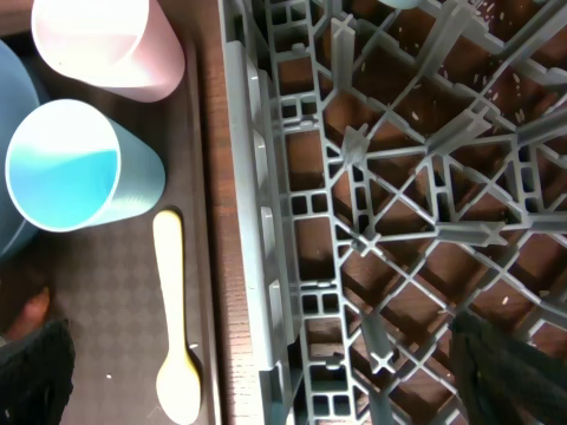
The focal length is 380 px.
How far away does the point at (152, 100) sit from the point where this was shot?
A: 11.2 inches
B: 3.7 inches
C: 5.4 inches
D: 7.7 inches
=> A
From the camera, how far is the point at (300, 248)?
A: 7.1 inches
B: 4.6 inches
C: 10.8 inches
D: 16.4 inches
=> C
Who is nearer to the camera, the point at (144, 184) or the point at (255, 96)?
A: the point at (255, 96)
B: the point at (144, 184)
=> A
please estimate depth for the point at (506, 60)
A: 9.9 inches
B: 5.6 inches
=> A
how far away is the point at (196, 184) from the camera in this shot
A: 11.1 inches
B: 5.2 inches
=> A
How far off is the point at (144, 184) from the point at (414, 138)?
A: 7.0 inches
B: 2.1 inches
C: 1.1 inches
D: 3.8 inches
=> A
How far do you reckon the point at (196, 184) is from the point at (506, 60)?
A: 15.0 inches
B: 8.7 inches
C: 2.9 inches
D: 5.0 inches
=> B
